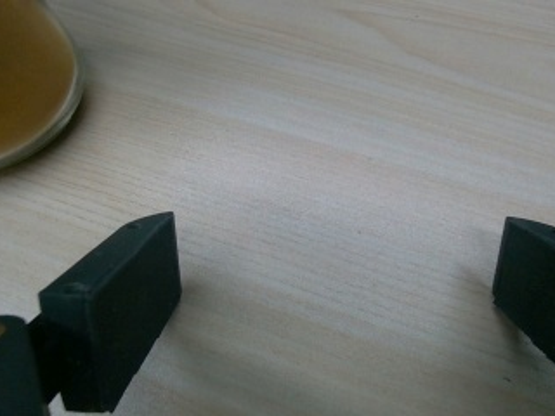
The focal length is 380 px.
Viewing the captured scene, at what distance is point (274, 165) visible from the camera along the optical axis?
3.60 inches

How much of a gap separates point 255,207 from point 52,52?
0.06 metres

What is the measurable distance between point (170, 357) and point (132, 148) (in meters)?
0.05

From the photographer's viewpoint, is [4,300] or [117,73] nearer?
[4,300]

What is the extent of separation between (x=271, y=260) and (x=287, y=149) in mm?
29

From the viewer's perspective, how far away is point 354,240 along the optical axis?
0.08 meters

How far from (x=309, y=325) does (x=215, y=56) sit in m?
0.08

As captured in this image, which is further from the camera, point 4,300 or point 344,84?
point 344,84

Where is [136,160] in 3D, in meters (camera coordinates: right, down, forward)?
(-0.034, -0.012, 0.095)

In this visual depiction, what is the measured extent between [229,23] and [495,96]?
0.08 meters

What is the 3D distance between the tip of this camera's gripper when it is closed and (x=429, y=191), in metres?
0.03

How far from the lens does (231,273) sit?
0.259 ft

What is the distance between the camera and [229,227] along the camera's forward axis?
0.08 meters

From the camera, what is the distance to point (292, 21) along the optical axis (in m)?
0.12

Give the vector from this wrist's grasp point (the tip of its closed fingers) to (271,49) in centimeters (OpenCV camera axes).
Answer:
(-1.8, -5.4, 0.1)

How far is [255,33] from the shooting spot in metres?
0.12

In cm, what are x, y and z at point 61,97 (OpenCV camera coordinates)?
(-5.2, -2.6, 9.3)

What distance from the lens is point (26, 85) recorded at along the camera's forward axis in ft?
0.28

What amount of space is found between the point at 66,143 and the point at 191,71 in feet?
0.12

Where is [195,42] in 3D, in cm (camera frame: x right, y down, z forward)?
(-2.5, -5.0, 11.5)

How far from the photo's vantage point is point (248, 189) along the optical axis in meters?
0.09

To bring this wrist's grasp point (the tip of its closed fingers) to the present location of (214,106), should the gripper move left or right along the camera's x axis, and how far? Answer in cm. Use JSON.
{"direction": "left", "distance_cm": 3.3}

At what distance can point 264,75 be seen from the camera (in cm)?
10.7

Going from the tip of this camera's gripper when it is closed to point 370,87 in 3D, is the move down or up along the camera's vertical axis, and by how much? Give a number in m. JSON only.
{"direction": "up", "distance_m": 0.040}

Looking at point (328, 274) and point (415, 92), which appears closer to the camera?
point (328, 274)
